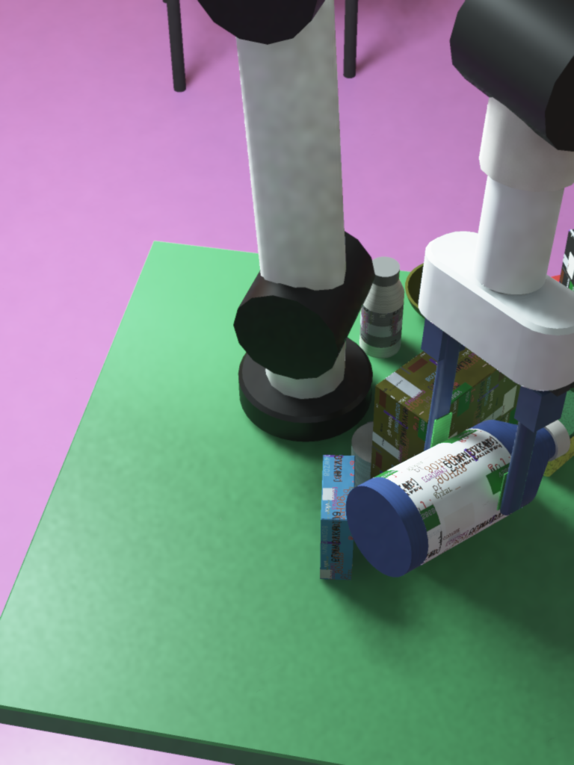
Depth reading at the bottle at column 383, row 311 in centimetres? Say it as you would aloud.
one hundred thirty centimetres
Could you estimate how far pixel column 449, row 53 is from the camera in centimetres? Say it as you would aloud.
three hundred one centimetres
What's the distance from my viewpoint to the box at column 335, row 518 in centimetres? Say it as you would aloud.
one hundred ten centimetres
